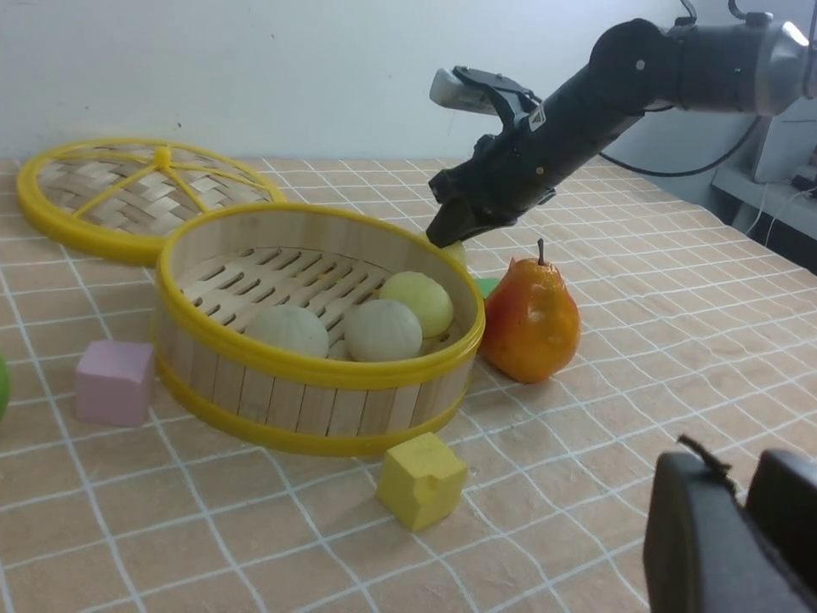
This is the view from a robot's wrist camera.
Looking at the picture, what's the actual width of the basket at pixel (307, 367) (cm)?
19.2 centimetres.
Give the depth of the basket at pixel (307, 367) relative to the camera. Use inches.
16.7 inches.
